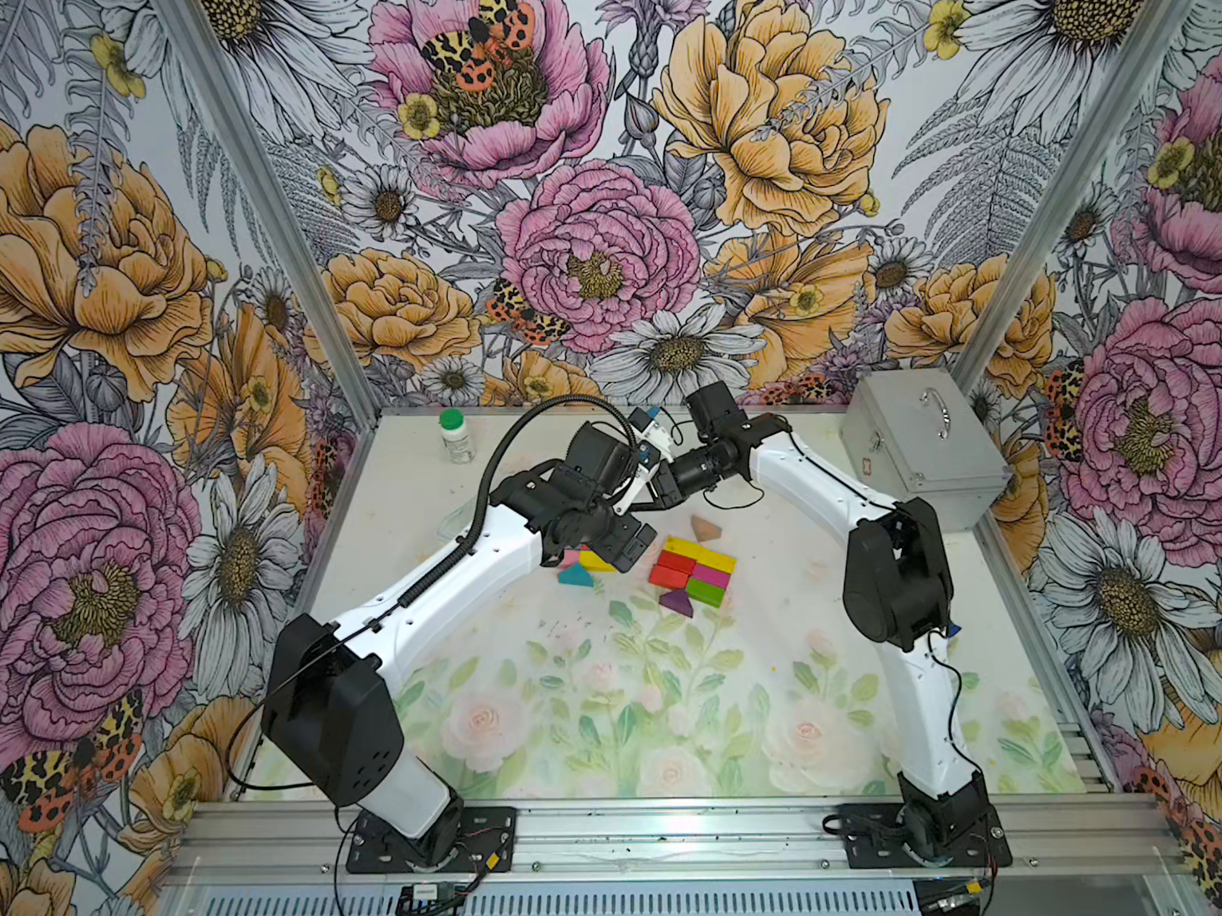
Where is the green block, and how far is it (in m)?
(697, 590), 0.978 m
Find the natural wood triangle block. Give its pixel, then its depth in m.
(705, 531), 1.038 m
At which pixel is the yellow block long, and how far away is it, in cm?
(705, 557), 101.3 cm
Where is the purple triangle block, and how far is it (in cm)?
(676, 600), 95.1 cm
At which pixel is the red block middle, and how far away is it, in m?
(659, 574), 0.984 m
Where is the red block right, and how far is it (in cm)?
(680, 563), 100.4 cm
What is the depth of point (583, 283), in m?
1.053
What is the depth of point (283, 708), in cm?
44.6
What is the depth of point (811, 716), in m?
0.862
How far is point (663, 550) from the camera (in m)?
1.021
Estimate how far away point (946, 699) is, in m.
0.630
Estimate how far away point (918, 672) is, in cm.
61.4
